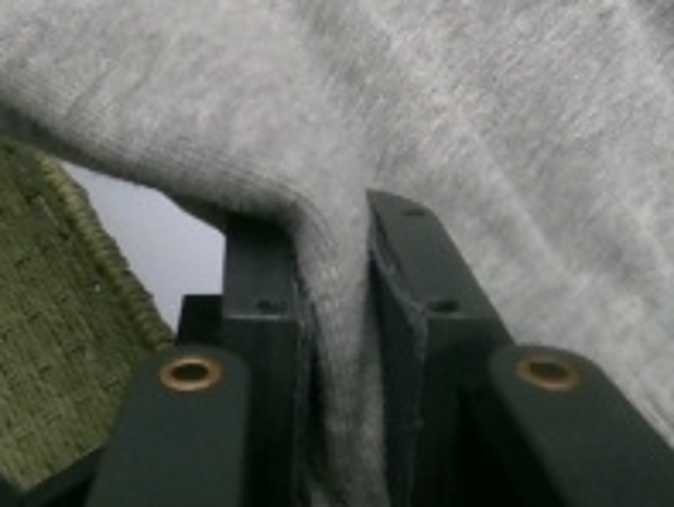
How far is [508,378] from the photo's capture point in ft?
0.223

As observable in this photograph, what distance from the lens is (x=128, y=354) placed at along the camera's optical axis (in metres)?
0.306

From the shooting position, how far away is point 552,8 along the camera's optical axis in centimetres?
12.4

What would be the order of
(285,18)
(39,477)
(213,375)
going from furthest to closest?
(39,477), (285,18), (213,375)

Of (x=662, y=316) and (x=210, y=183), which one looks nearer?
(x=210, y=183)

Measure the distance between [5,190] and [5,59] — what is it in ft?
0.949

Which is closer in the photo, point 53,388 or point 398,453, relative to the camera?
point 398,453

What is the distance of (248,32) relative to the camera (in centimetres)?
8.6

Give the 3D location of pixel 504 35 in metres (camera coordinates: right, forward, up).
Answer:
(0.026, 0.119, 0.035)

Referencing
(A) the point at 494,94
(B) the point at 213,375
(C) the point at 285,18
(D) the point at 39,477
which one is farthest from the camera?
(D) the point at 39,477

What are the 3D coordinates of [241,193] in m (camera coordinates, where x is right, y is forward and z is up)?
(-0.010, 0.078, 0.006)

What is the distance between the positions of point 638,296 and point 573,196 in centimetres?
2.0

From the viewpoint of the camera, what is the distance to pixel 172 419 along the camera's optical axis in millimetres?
63

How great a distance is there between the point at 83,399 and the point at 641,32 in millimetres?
245

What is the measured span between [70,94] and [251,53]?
22 millimetres

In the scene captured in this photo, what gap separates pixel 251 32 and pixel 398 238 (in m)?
0.030

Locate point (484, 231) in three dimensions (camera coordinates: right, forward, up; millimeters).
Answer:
(20, 109, 3)

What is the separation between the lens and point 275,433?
7.8cm

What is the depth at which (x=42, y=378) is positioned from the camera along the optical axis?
29.9cm

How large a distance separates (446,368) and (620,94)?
78mm

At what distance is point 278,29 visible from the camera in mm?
90

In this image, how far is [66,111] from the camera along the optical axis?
0.072 m

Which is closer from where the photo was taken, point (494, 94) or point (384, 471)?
point (384, 471)
